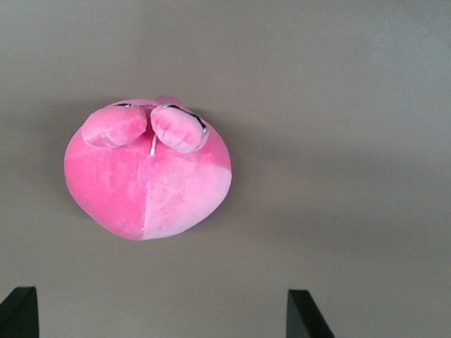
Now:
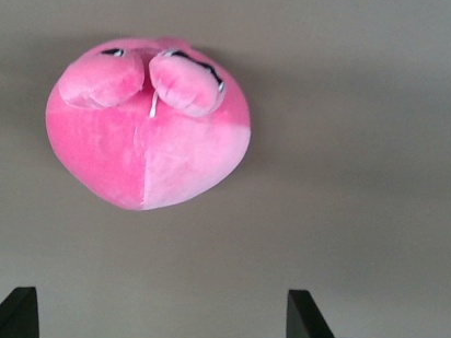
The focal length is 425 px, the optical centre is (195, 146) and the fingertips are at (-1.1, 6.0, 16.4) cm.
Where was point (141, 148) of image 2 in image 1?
[143, 180]
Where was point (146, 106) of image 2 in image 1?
[147, 147]
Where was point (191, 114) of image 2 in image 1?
[182, 151]
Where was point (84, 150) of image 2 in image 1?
[96, 185]
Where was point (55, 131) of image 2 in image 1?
[72, 172]
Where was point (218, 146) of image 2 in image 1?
[204, 181]
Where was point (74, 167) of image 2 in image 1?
[87, 202]
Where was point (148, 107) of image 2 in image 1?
[149, 148]
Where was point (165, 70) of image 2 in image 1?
[163, 117]
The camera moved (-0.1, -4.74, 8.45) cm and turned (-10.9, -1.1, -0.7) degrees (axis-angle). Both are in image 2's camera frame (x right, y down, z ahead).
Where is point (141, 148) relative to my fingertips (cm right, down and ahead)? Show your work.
Match in image 1: (143, 180)
Lens distortion: small
With the camera's turn undone = (143, 180) rotated by (10.9, 1.1, 0.7) degrees = (151, 98)
Shift in y = 98 − 148 = -50 px
Pixels from centre = 98 − 146 = -48 px
Depth = (focal length × move down − pixels from centre × move ahead) / shift = (425 × (-4.74) − (-48) × 8.45) / (-50) = (-2014.5 − (-405.6)) / (-50) = -1608.9 / (-50) = 32.2 cm
Right of the camera = (x − centre x) × depth / focal length = (141 − 195) × 32.2 / 425 = -4.1 cm
Down from the camera = (y − centre y) × depth / focal length = (148 − 146) × 32.2 / 425 = 0.2 cm
From the fingertips = (right, down, depth) − fingertips = (-4.1, 0.2, 32.2) − (-1.1, 6.0, 16.4) = (-3.0, -5.8, 15.8) cm
If I closed now, would that point be between the fingertips? no
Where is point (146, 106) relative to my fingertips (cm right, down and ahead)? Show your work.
Match in image 1: (147, 147)
Lens distortion: small
With the camera's turn undone = (147, 147) rotated by (10.9, 1.1, 0.7) degrees = (155, 65)
Shift in y = 65 − 106 = -41 px
Pixels from centre = 65 − 146 = -81 px
Depth = (focal length × move down − pixels from centre × move ahead) / shift = (425 × (-4.74) − (-81) × 8.45) / (-41) = (-2014.5 − (-684.45)) / (-41) = -1330.05 / (-41) = 32.4 cm
Right of the camera = (x − centre x) × depth / focal length = (146 − 195) × 32.4 / 425 = -3.7 cm
Down from the camera = (y − centre y) × depth / focal length = (106 − 146) × 32.4 / 425 = -3.0 cm
From the fingertips = (right, down, depth) − fingertips = (-3.7, -3.0, 32.4) − (-1.1, 6.0, 16.4) = (-2.6, -9.0, 16.0) cm
If I closed now, would that point be between the fingertips? no
